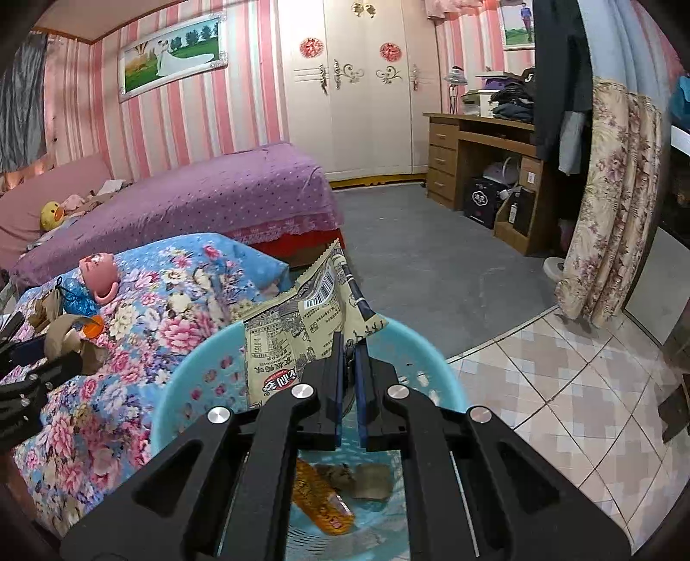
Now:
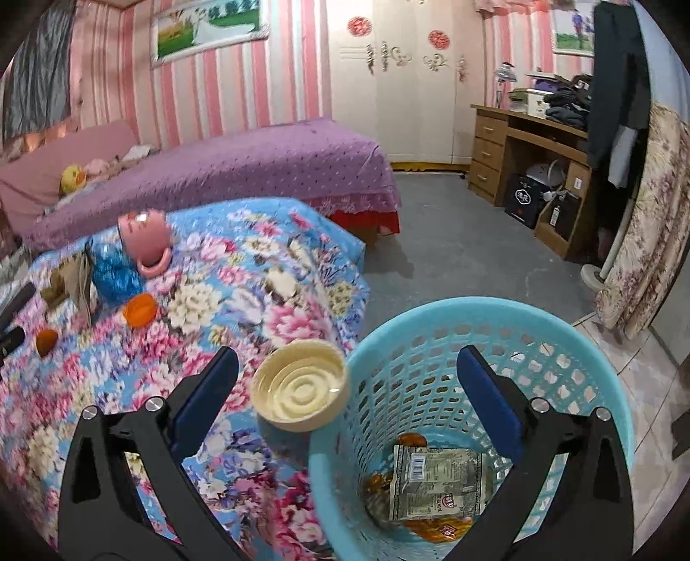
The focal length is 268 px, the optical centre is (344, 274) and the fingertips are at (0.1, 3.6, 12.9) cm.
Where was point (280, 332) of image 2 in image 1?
[166, 336]
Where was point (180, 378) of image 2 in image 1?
[110, 367]
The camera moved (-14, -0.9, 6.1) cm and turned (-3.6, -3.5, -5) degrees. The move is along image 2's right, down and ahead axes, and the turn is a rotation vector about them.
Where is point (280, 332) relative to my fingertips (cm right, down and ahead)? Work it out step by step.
Same point in image 1: (166, 336)
Lens distortion: too large to triangulate
Depth by eye ≈ 20.0 cm
Right of the camera ≈ -5.0 cm
Down from the camera ≈ 4.5 cm
Offset = (right, down, depth) - fingertips = (-5.0, 4.5, 20.0) - (0.1, 3.6, 12.9) = (-5.1, 0.9, 7.1) cm
If I closed now, would that point be between the fingertips? no
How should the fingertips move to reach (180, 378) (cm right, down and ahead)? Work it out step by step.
Same point in image 1: (110, 367)
Lens distortion: too large to triangulate
Depth by eye ≈ 16.2 cm
Right of the camera ≈ -12.3 cm
Down from the camera ≈ 7.8 cm
Offset = (right, down, depth) - fingertips = (-12.3, 7.8, 16.2) - (0.1, 3.6, 12.9) = (-12.4, 4.2, 3.3) cm
If I closed now, would that point be between the fingertips? no
